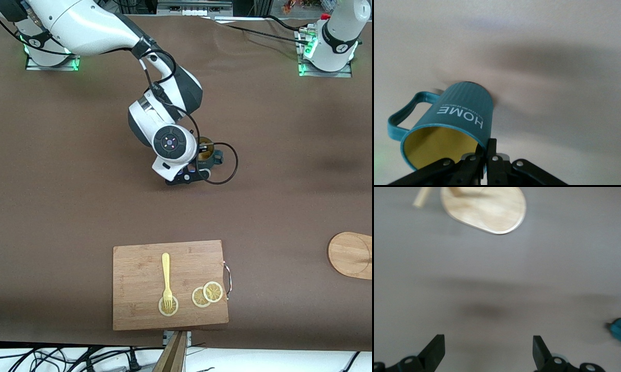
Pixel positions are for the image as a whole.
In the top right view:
Is the cup @ 464,112 nearer to the camera than point 582,140, or the other way round? Answer: The cup @ 464,112.
Is point 520,98 nearer to the camera than point 532,155, or the other way round? Answer: Point 520,98.
Is point 489,53 nearer to the camera than point 509,133, or the other way round? Answer: Point 489,53.
Is point 610,30 nearer to the camera than point 387,76, or the other way round? Answer: Point 610,30.
If I drew a straight line from point 520,98 to the cup @ 464,112, how long would it be? Answer: 9.3 cm.
How long would a straight line from point 610,30 to point 509,133 be? Answer: 18.4 cm.
